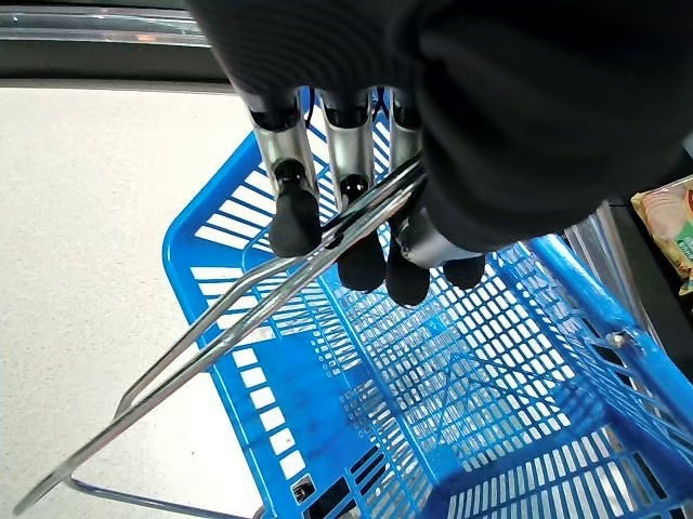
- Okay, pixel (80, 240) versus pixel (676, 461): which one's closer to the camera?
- pixel (676, 461)
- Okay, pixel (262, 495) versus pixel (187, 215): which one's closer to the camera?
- pixel (262, 495)
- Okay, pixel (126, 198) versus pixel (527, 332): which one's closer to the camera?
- pixel (527, 332)
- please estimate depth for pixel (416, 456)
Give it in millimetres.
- 374 mm
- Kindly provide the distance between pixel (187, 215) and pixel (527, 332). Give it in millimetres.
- 337 mm
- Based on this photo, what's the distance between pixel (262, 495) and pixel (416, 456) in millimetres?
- 198 mm
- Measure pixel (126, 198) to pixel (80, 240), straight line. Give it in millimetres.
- 94 mm
